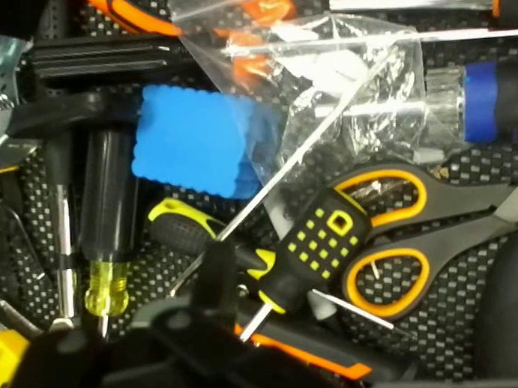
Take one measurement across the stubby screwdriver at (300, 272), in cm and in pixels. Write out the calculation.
Real size ~ 3.0 cm
Opposite edges: (275, 252), (319, 287)
Apparent size = sqrt((319 - 275)**2 + (287 - 252)**2) = 56 px
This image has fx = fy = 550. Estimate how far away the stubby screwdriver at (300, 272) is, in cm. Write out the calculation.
Distance = focal length * real size / apparent size = 550 * 3.0 / 56 = 29.5 cm
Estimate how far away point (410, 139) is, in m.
0.29
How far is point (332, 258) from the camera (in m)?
0.29
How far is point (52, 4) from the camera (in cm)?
32.4
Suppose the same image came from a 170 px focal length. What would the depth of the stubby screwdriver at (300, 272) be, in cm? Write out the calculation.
Distance = focal length * real size / apparent size = 170 * 3.0 / 56 = 9.1 cm
